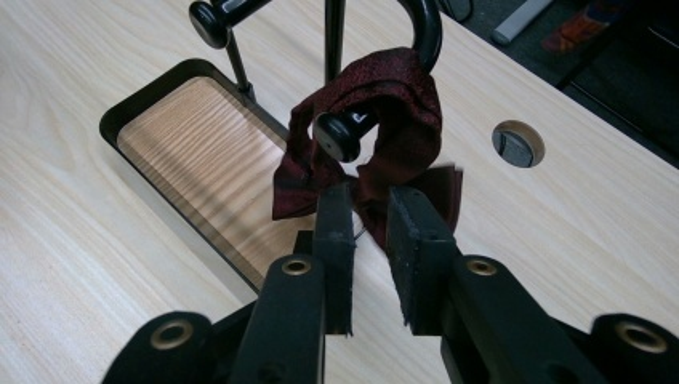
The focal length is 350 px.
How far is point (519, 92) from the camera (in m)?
0.34
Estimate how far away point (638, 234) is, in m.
0.29
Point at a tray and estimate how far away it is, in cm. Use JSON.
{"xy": [184, 151], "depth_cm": 27.5}
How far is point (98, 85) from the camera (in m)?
0.30
